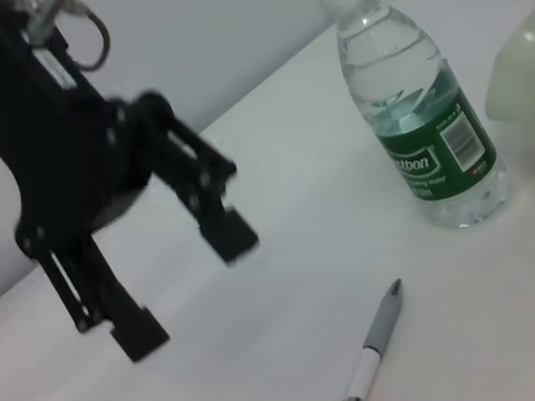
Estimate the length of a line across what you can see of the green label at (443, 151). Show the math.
Real size ≈ 5.5 cm
Edge pixels: (403, 176), (482, 128)
Apparent size = sqrt((482 - 403)^2 + (176 - 128)^2) = 92 px
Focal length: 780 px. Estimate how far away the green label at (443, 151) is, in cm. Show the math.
Depth = focal length * real size / apparent size = 780 * 5.5 / 92 = 46.6 cm
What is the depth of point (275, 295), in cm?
55.5
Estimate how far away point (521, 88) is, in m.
0.506
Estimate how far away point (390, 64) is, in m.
0.446
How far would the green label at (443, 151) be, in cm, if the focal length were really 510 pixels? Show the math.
Depth = focal length * real size / apparent size = 510 * 5.5 / 92 = 30.5 cm
